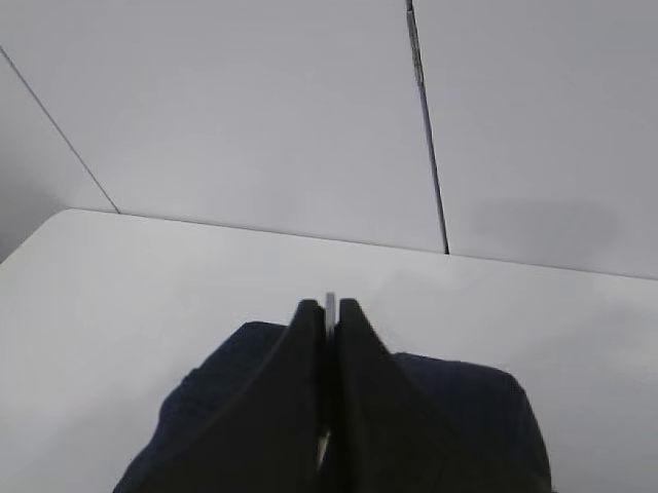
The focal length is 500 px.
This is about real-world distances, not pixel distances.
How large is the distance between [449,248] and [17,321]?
45.7 cm

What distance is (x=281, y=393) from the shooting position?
0.079 meters

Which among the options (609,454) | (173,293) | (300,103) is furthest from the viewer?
(173,293)

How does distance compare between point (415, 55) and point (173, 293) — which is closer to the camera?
point (415, 55)

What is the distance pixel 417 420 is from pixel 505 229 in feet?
1.143

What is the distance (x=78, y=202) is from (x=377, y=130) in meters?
0.466

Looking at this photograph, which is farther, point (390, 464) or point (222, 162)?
point (222, 162)

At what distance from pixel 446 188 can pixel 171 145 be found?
272mm

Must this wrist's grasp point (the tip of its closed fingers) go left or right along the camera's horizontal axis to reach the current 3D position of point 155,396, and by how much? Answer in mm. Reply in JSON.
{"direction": "left", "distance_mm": 145}

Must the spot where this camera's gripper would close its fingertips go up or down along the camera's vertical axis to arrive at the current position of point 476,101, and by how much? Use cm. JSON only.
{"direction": "up", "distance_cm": 10.8}

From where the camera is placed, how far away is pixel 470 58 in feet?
1.015

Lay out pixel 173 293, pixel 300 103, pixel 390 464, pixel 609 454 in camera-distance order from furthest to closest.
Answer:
pixel 173 293 > pixel 300 103 > pixel 609 454 > pixel 390 464

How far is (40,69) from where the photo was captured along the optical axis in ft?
1.621

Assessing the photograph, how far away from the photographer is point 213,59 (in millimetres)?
395

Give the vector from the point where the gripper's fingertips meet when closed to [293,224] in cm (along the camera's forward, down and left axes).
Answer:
(38.6, -2.9, 3.7)

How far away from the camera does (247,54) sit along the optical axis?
379 millimetres

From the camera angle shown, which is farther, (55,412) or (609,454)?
(55,412)

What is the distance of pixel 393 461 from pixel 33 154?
0.681 m

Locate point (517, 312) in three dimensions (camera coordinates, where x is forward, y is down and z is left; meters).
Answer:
(0.384, 0.064, -0.141)

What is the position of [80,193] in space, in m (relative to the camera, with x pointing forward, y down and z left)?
(0.645, -0.044, 0.318)

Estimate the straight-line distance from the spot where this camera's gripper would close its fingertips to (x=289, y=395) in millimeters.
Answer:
43

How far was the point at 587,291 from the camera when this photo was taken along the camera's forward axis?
0.381 meters

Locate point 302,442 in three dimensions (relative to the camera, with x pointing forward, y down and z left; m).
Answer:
(0.066, 0.028, 0.004)

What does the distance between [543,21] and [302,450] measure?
28.3cm

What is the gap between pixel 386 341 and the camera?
1.308ft

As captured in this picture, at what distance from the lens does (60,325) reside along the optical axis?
1.706 feet

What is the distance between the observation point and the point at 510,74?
0.306m
